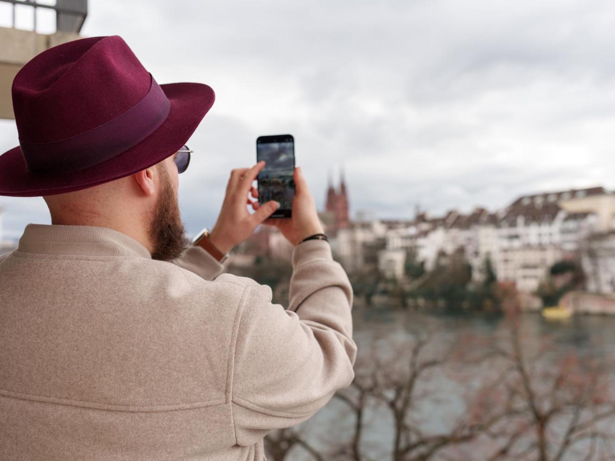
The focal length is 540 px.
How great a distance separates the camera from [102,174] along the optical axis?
1.69 feet

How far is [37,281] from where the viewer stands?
51cm

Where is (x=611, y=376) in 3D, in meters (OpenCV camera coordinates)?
(8.16, 3.91, 14.78)

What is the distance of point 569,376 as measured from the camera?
13.2m

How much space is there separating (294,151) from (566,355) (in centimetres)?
1643

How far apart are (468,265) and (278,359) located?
1809 cm

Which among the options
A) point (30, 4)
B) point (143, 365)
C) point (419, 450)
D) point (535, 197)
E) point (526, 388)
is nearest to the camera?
point (143, 365)

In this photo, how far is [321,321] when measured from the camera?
61 centimetres

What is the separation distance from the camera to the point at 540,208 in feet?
63.2

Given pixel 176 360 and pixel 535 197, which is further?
pixel 535 197

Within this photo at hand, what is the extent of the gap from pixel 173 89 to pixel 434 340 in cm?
1669

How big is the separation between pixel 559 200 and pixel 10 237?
1745cm

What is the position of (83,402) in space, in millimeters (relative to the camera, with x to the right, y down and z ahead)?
(-201, 155, 484)

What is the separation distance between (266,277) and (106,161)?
877cm

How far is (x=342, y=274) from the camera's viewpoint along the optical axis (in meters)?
0.66

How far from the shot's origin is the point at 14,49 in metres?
1.45

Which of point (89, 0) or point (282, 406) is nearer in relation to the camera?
point (282, 406)

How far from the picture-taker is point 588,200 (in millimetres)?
17799

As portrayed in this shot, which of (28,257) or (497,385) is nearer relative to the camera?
(28,257)

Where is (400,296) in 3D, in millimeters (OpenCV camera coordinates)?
(2878, 2029, 16849)

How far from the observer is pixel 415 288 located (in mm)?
17251

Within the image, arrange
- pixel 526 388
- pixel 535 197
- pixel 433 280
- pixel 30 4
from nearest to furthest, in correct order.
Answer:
pixel 30 4 < pixel 526 388 < pixel 433 280 < pixel 535 197

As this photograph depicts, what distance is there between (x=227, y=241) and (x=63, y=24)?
1.16 m
